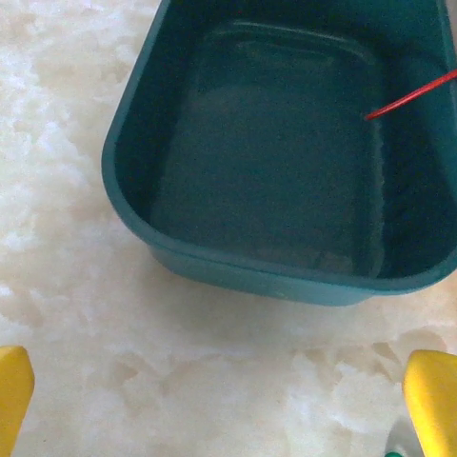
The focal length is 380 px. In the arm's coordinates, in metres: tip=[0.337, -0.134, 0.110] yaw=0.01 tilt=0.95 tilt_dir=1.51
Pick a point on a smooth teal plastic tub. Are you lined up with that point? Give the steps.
Smooth teal plastic tub: pixel (247, 167)
Where the gripper would land, going straight down: (198, 398)
Gap right in the picture: about 0.027 m
Gap up in the picture: about 0.136 m
Picture right, in the arm's axes = (cos(yaw), sin(yaw)) = (cos(0.01), sin(0.01)) = (1.000, 0.010)
Picture up, in the arm's axes = (-sin(yaw), cos(yaw)) = (-0.010, 1.000)
Move = gap right * picture right + gap up * picture up = 0.027 * (1.000, 0.010) + 0.136 * (-0.010, 1.000) = (0.026, 0.136) m
New position = tip + move = (0.337, -0.134) + (0.026, 0.136) = (0.363, 0.002) m
Distance to move = sqrt(0.026^2 + 0.136^2) = 0.138 m
Lined up (within 0.02 m)? 0.138 >= 0.02, so no
